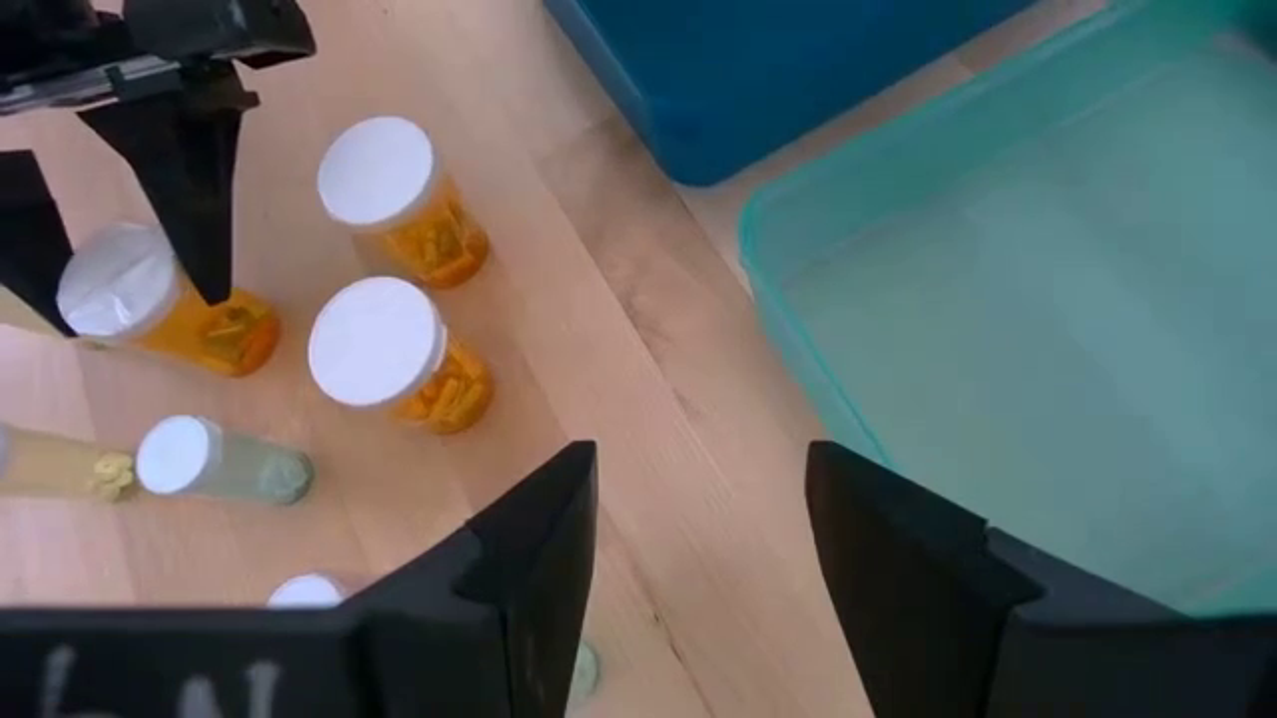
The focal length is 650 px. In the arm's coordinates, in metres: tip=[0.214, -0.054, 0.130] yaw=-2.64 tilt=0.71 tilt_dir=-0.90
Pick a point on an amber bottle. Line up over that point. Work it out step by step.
Amber bottle: at (190, 328)
Going straight down, the gripper lands at: (721, 534)
Gap right in the picture ≈ -0.196 m
Gap up in the picture ≈ 0.075 m
Picture right, in the arm's axes = (cos(yaw), sin(yaw)) = (cos(-2.64), sin(-2.64)) = (-0.877, -0.481)
Picture up, in the arm's axes = (-sin(yaw), cos(yaw)) = (0.481, -0.877)
Move = gap right · picture right + gap up · picture up = -0.196 · (-0.877, -0.481) + 0.075 · (0.481, -0.877) = (0.208, 0.029) m
Target = tip + move = (0.214, -0.054) + (0.208, 0.029) = (0.422, -0.025) m
Length of the move = √(0.208² + 0.029²) = 0.210 m
Already lined up (within 0.02 m)? 0.210 ≥ 0.02, so no
